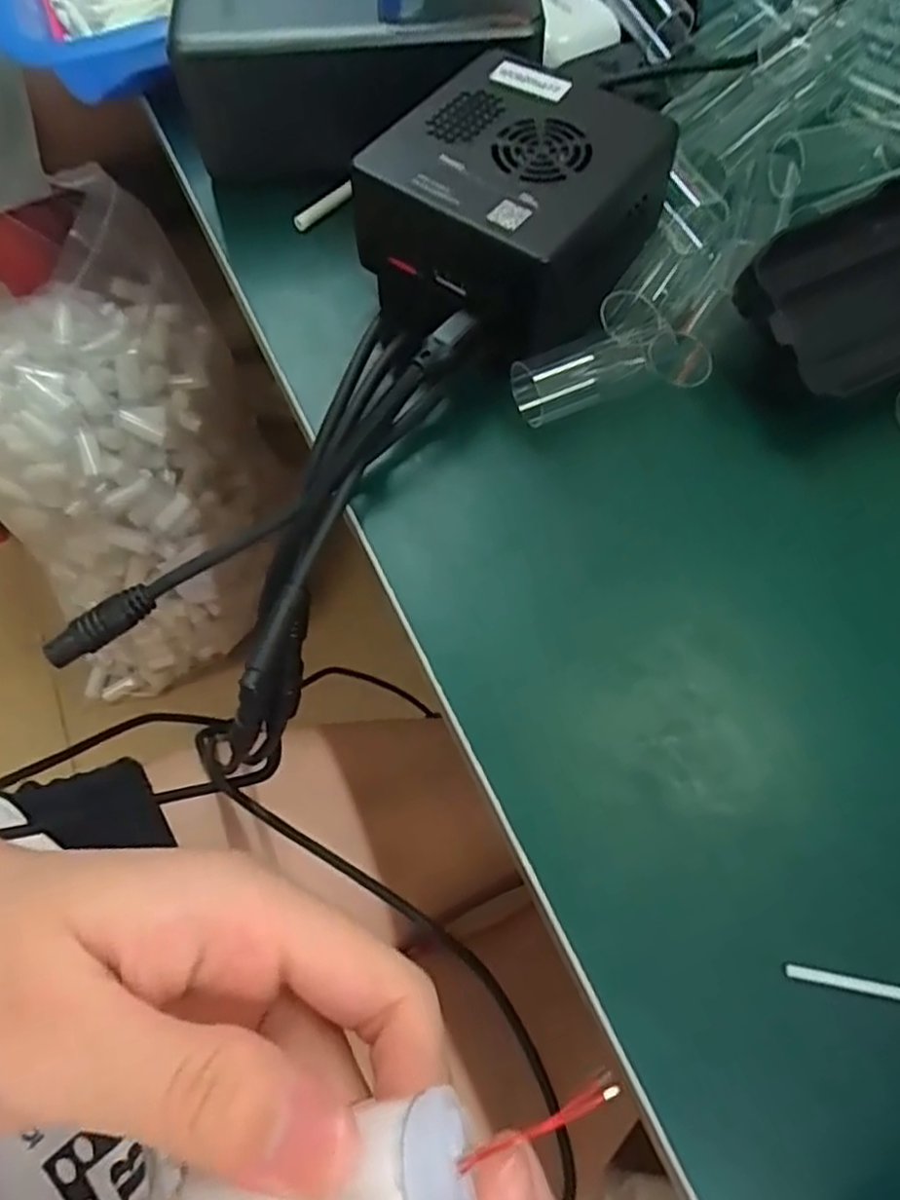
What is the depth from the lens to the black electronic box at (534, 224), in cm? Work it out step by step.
Edge pixels: (353, 159), (637, 257)
True size across the line of sight: about 9.6 cm
Size in pixels = sqrt((637 - 353)^2 + (257 - 159)^2) = 300 px
Focal length: about 730 px
Distance from the camera = focal length * true size / size in pixels = 730 * 9.6 / 300 = 23.4 cm
